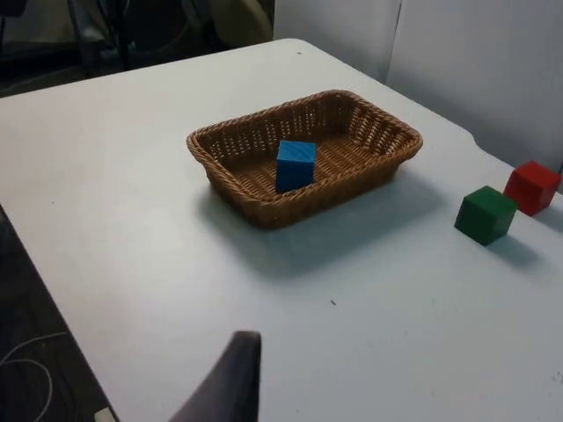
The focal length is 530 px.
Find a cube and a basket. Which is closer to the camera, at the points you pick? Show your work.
Cube: at (296, 163), depth ≈ 70.0 cm
Basket: at (256, 198), depth ≈ 63.1 cm
Compare the depths: 63.1 < 70.0
Closer: basket
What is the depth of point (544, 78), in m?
0.840
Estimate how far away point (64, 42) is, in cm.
268.9
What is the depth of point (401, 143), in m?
0.783
